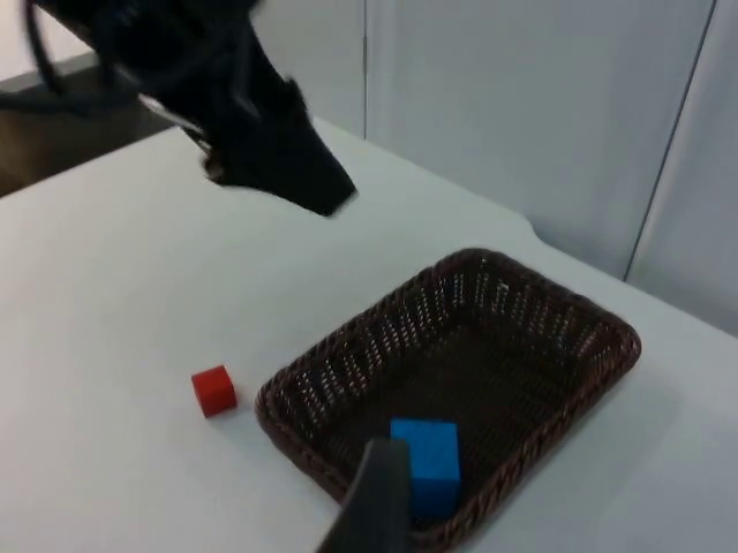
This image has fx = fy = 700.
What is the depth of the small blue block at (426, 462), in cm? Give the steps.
Physical size: about 7.0 cm
Opposite edges: (423, 421), (430, 516)
Size in the image = sqrt((430 - 423)^2 + (516 - 421)^2) = 95 px
Distance = focal length * physical size / size in the image = 700 * 7.0 / 95 = 51.6 cm
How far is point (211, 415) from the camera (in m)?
0.61
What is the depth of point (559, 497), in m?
0.56
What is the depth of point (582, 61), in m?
0.70
